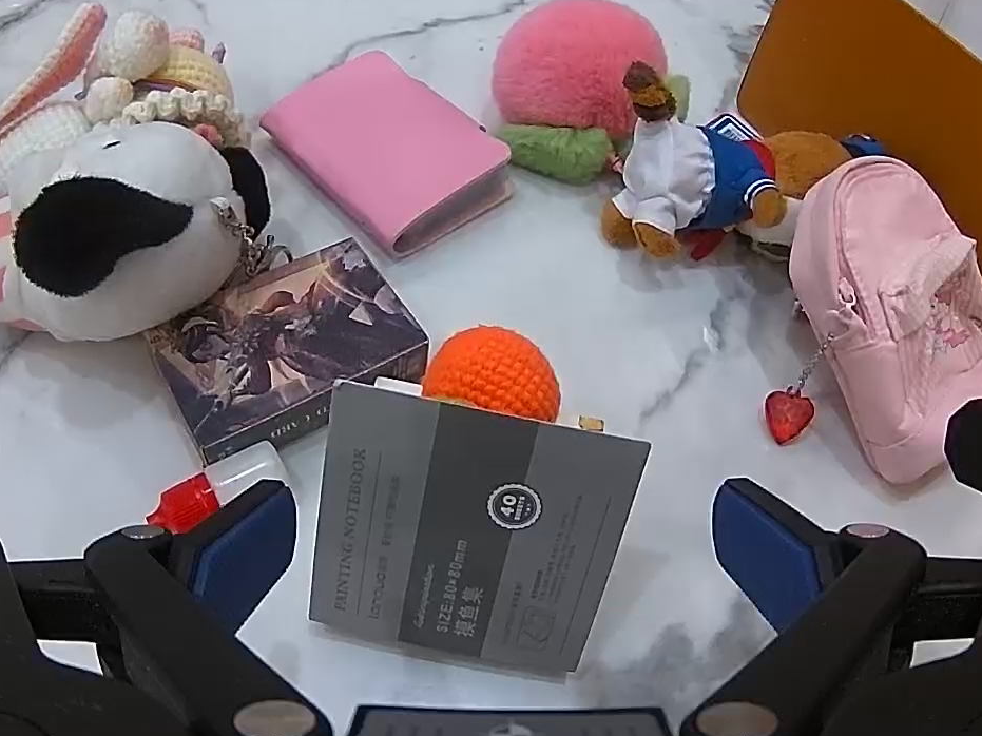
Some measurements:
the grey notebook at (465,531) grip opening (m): 0.079
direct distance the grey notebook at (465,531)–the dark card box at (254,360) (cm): 10.0
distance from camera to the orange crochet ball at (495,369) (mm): 228
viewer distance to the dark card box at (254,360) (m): 0.255
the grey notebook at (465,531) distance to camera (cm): 20.2
